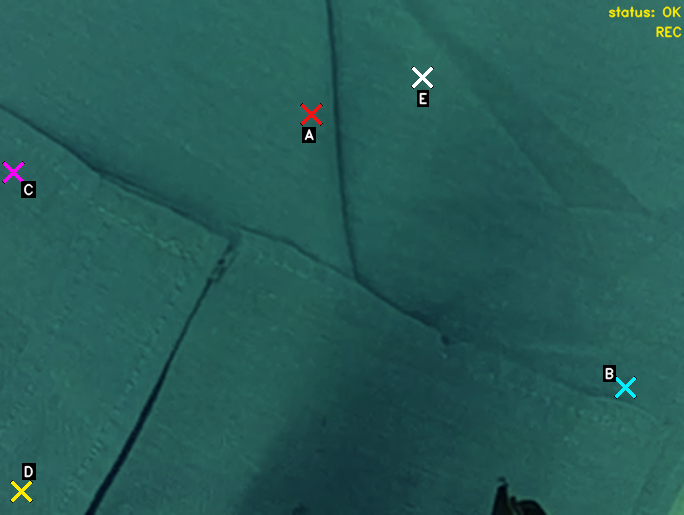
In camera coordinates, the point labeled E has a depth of 15.4 cm.
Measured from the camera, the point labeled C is 15.8 cm away.
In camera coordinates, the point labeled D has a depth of 14.8 cm.
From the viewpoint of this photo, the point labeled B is 14.1 cm away.
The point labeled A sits 15.6 cm from the camera.
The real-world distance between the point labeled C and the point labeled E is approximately 9.9 cm.
